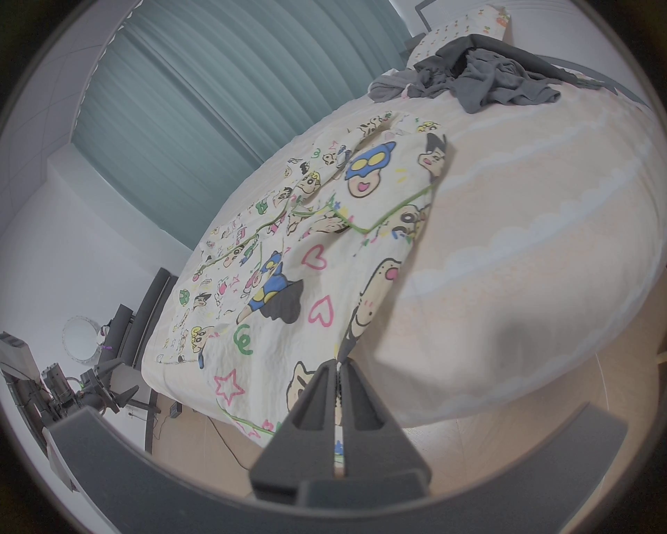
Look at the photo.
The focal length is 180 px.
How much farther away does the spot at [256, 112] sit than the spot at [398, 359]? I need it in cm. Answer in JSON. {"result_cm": 102.8}
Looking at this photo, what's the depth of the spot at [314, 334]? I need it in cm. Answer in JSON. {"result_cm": 10.7}
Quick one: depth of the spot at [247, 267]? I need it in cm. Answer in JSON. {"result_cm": 23.4}
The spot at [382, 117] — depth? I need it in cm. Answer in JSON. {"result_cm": 21.7}
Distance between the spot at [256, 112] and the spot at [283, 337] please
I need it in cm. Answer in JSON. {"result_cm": 174.5}
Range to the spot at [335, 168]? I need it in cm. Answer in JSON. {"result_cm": 24.2}
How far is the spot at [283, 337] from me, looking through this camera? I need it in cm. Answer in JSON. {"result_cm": 11.2}
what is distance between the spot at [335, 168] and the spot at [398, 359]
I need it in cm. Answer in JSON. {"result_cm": 25.1}
